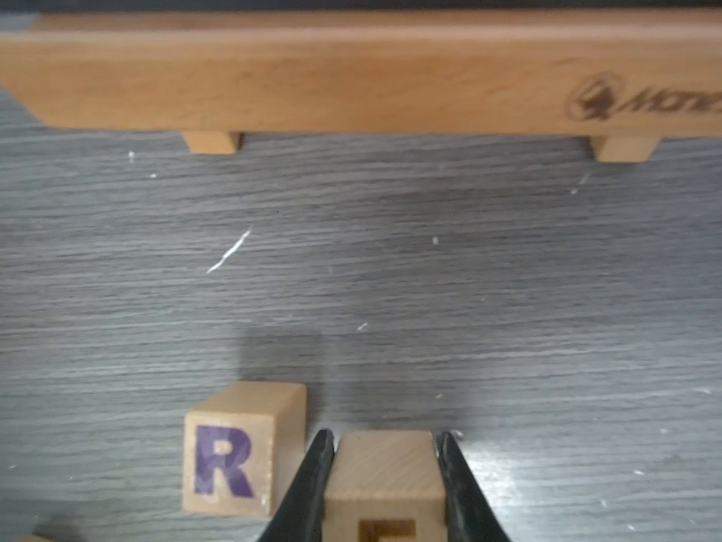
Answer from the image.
Does the wooden easel at (629,77) lie closer than 22 centimetres to the tips of the claw? -> yes
to get to the block at (244,439), which way does the gripper go and how far on each axis
Give it in centimeters. Answer in a sentence. -> Seen from the gripper's frame, the fingertips reach the block at (244,439) by moving 4.8 centimetres left, 0.3 centimetres up and 0.0 centimetres back.
